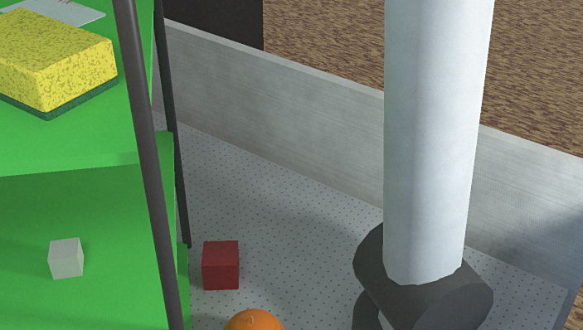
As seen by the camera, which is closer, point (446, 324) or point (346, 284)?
point (446, 324)

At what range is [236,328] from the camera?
0.673 m

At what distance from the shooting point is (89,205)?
636 millimetres

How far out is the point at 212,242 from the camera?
0.810 meters

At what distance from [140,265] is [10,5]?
272 mm

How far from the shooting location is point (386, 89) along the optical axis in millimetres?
520

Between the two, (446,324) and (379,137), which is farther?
(379,137)

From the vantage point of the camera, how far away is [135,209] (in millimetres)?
632

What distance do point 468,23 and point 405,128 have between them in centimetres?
10.6

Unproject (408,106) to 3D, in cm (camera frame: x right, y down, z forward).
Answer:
(9.6, -4.8, 49.6)

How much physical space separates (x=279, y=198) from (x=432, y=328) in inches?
14.85

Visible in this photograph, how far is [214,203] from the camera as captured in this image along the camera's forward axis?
94.2cm

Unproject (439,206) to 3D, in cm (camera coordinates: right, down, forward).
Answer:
(13.5, 3.8, 55.6)

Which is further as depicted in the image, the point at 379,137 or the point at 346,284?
the point at 379,137

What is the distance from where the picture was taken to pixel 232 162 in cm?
102.8

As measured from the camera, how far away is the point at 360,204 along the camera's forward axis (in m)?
0.942

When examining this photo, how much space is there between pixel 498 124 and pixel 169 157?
2377 millimetres
